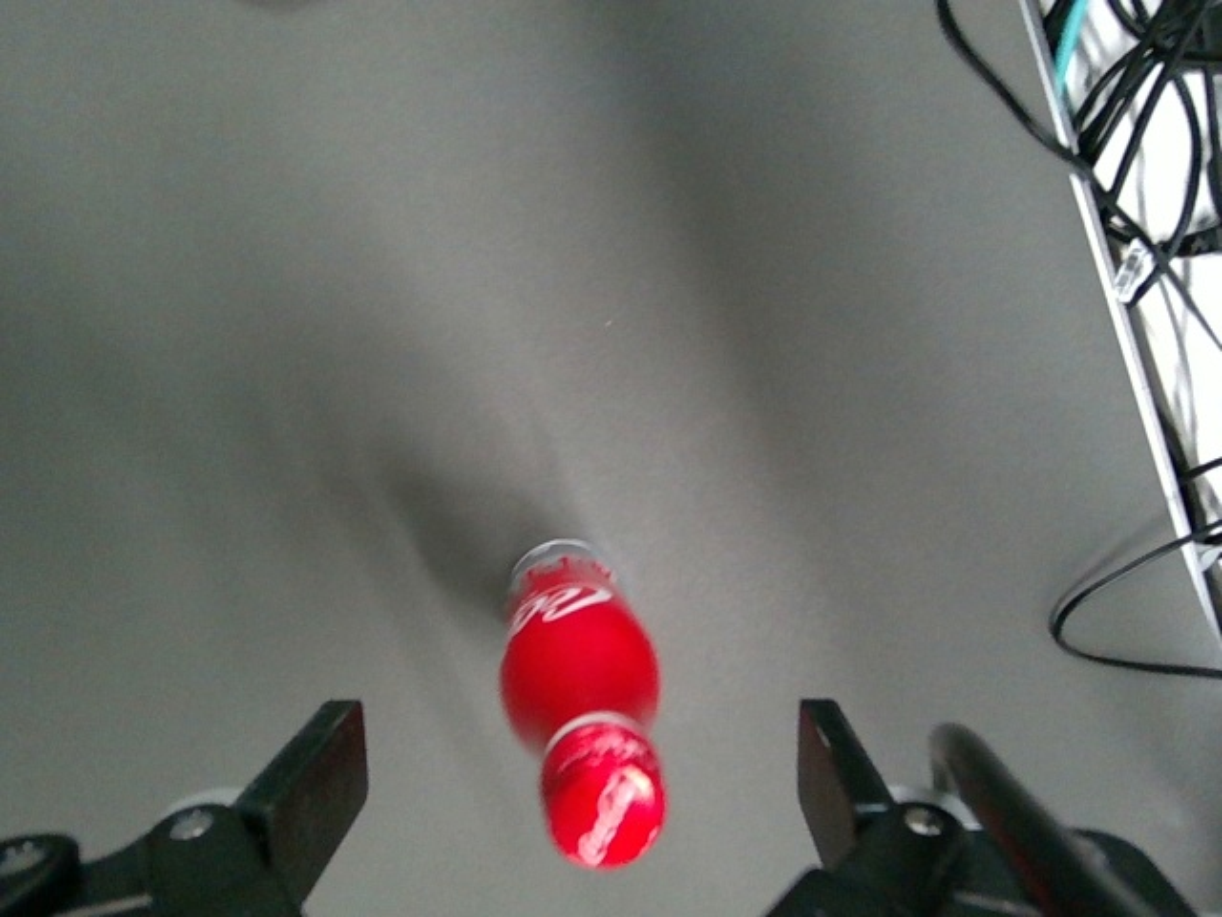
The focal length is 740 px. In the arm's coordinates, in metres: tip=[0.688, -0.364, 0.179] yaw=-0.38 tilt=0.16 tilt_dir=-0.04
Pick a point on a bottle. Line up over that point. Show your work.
Bottle: at (579, 669)
Where the gripper would land: (556, 633)
Error right in the picture ≈ 0.004 m
Error up in the picture ≈ -0.006 m
Picture right, in the arm's axes = (cos(yaw), sin(yaw)) = (cos(-0.38), sin(-0.38)) = (0.929, -0.371)
Picture up, in the arm's axes = (-sin(yaw), cos(yaw)) = (0.371, 0.929)
Move = error right × picture right + error up × picture up = 0.004 × (0.929, -0.371) + (-0.006) × (0.371, 0.929) = (0.001, -0.007) m
Goal = tip + move = (0.688, -0.364) + (0.001, -0.007) = (0.689, -0.371) m
Length of the move = √(0.001² + (-0.007)²) = 0.007 m
Lined up before moving (within 0.02 m)? 0.007 < 0.02, so yes
